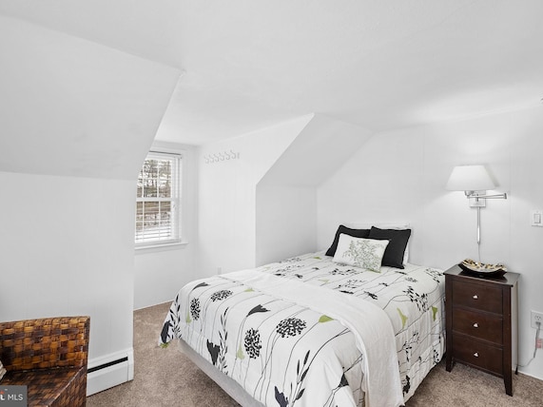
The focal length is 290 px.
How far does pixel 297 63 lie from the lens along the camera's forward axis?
5.82ft

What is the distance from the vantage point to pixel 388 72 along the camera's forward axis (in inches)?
75.4

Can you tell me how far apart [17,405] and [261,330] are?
1.14 meters

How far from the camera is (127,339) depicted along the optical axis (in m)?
2.30

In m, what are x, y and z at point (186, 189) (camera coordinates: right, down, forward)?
(-1.25, -0.20, 4.28)

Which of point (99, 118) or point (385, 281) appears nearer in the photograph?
point (99, 118)

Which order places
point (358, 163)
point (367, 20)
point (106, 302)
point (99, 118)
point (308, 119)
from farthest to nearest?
point (358, 163) → point (308, 119) → point (106, 302) → point (99, 118) → point (367, 20)

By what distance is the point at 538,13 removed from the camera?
131cm

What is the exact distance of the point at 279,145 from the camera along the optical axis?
312 centimetres

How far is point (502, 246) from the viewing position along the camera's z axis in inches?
104

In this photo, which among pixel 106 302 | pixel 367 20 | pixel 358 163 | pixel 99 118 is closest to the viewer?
pixel 367 20

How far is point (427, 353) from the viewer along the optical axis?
2227mm

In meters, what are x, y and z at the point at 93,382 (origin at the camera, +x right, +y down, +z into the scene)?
(-1.27, 1.28, 2.05)

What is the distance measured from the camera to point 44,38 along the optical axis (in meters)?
1.39

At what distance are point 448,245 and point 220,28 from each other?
281 cm

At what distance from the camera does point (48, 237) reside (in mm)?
2004

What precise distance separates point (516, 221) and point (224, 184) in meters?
3.05

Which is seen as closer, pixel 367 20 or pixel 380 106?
pixel 367 20

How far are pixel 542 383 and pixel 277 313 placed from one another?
2232 millimetres

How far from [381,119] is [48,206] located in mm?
2978

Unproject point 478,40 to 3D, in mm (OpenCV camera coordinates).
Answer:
(1066, -839, 1523)

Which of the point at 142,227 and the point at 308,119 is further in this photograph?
the point at 142,227

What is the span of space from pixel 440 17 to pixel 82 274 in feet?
8.78
